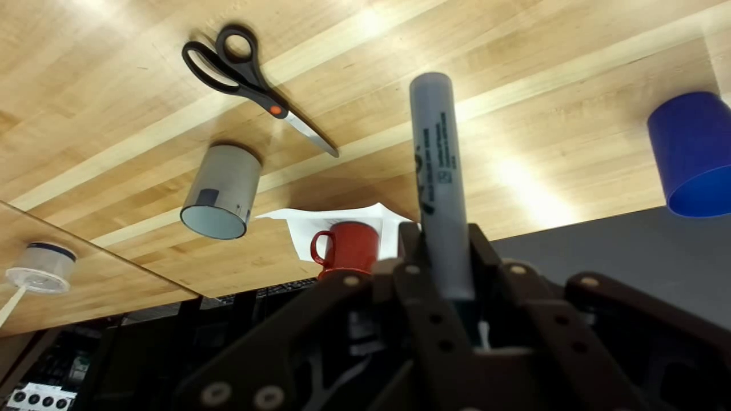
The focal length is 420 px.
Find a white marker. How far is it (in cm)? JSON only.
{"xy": [438, 165], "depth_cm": 15.6}
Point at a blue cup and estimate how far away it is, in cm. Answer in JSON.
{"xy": [688, 142], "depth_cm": 36.6}
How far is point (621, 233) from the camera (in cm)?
152.7
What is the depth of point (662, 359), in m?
0.101
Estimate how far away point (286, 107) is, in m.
0.435
